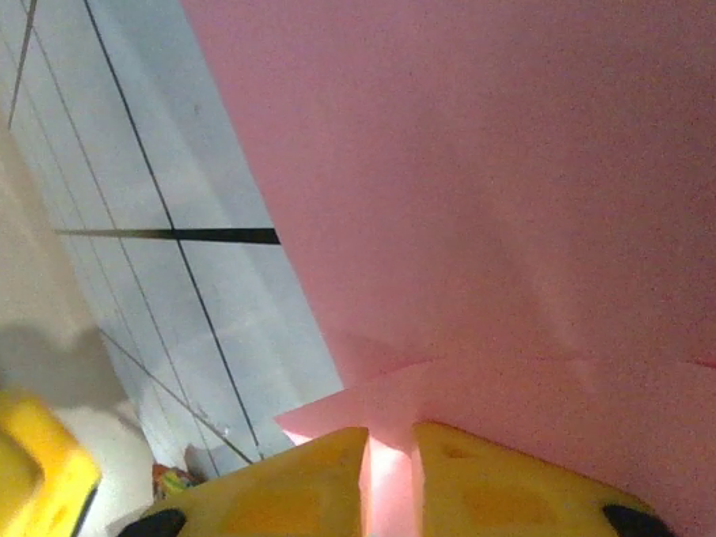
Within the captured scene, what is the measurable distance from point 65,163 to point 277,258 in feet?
0.80

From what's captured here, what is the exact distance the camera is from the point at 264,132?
0.10 metres

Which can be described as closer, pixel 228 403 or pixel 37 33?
pixel 228 403

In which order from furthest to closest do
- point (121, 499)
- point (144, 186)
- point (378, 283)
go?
point (121, 499), point (144, 186), point (378, 283)

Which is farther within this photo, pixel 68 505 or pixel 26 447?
pixel 68 505

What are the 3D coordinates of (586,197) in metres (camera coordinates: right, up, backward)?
(0.023, 0.007, -0.054)

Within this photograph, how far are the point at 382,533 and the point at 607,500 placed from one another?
0.200ft

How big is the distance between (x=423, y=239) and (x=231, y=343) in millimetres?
116

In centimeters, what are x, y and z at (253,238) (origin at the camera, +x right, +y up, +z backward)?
(-2.5, 0.7, -12.9)

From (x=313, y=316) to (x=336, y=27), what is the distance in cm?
6.2

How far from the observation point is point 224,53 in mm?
104

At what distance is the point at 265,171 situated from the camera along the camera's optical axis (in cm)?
10.9

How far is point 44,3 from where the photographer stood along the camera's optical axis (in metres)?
0.21

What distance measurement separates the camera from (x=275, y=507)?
0.239ft

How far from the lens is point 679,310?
50mm

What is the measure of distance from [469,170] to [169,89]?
9.9cm

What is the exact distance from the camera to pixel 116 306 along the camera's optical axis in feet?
1.22

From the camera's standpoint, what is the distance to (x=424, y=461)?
75 mm

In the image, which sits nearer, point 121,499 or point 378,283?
point 378,283

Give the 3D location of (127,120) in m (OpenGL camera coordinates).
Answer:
(-0.076, 0.049, -0.177)

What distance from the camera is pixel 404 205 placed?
7.8cm

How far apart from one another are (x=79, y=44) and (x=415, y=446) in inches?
7.16

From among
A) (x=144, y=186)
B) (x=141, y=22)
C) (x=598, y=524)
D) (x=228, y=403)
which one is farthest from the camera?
(x=228, y=403)
